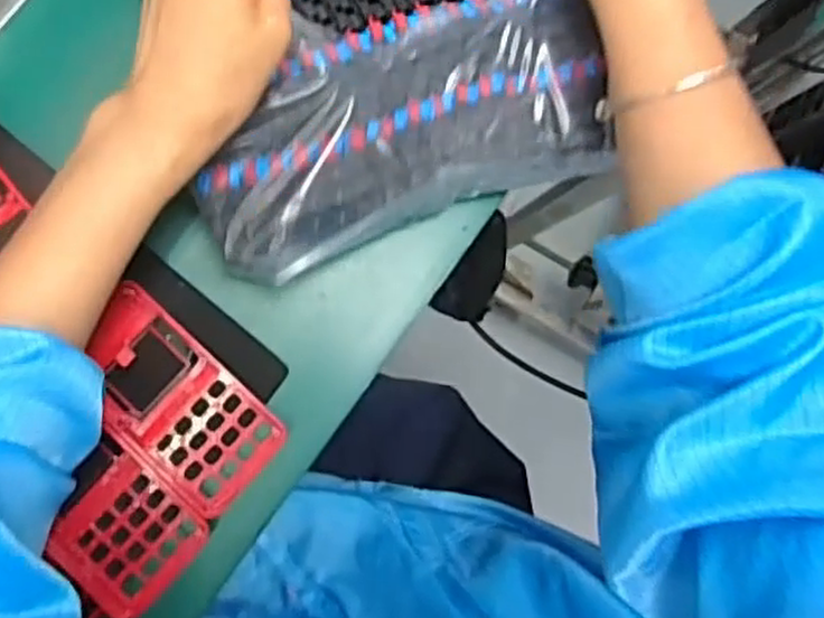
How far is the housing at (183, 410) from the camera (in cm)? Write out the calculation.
Opposite edges: (96, 328), (255, 478)
Physical size ≈ 11.5 cm
Size in pixels = √((255 − 96)² + (478 − 328)²) = 219 px
Focal length ≈ 810 px
Distance from the camera = focal length × physical size / size in pixels = 810 × 11.5 / 219 = 42.5 cm
